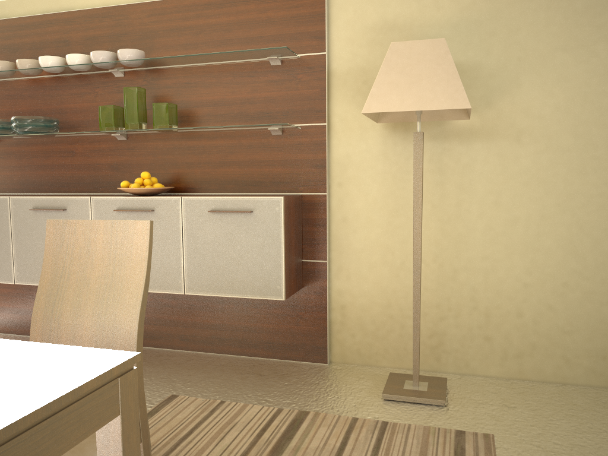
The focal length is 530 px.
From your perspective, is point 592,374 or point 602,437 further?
point 592,374

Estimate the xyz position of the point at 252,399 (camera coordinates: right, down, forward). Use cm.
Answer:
(-26, 89, 271)

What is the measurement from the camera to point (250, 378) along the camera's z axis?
3.00 meters

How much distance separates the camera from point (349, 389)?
2.83m

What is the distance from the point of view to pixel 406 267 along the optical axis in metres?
3.06

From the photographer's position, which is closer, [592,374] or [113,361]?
[113,361]

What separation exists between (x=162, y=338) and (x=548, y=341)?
7.80 ft

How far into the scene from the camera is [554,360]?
287cm

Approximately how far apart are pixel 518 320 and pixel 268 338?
1.48 metres

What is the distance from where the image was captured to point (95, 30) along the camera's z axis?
3.46 metres

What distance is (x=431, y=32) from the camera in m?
2.90

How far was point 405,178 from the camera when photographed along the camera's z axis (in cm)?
301

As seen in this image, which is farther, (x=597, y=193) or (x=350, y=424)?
(x=597, y=193)

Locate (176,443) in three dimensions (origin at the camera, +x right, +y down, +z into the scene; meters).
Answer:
(-0.55, 0.93, 2.26)

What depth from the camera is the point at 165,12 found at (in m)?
3.30

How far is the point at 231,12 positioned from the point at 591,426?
291cm

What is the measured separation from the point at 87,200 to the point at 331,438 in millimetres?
2006

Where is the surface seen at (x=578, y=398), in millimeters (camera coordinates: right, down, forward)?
(1407, 871, 2697)

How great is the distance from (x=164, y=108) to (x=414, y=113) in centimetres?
147

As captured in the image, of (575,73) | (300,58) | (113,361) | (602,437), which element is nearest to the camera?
(113,361)

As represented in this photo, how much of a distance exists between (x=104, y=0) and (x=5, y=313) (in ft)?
7.73

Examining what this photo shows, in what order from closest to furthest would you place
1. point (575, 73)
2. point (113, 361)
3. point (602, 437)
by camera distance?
point (113, 361)
point (602, 437)
point (575, 73)

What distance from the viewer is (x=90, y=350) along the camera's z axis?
1073 millimetres
